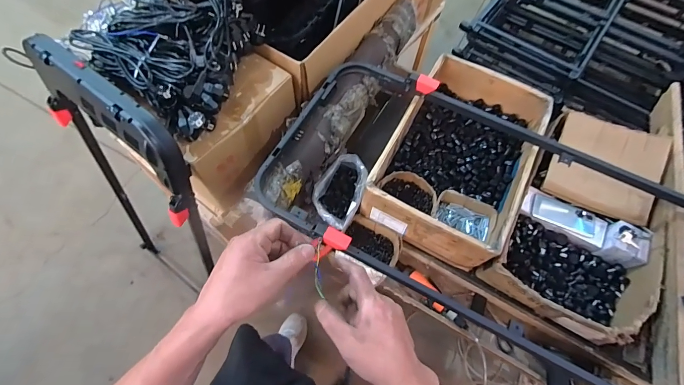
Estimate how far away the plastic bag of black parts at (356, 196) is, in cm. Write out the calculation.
Edge pixels: (357, 155), (324, 221)
True size ≈ 20.2 cm
Size in pixels = sqrt((357 - 324)^2 + (221 - 155)^2) = 74 px
Focal length ≈ 330 px
Distance from the camera = focal length * true size / size in pixels = 330 * 20.2 / 74 = 90.1 cm
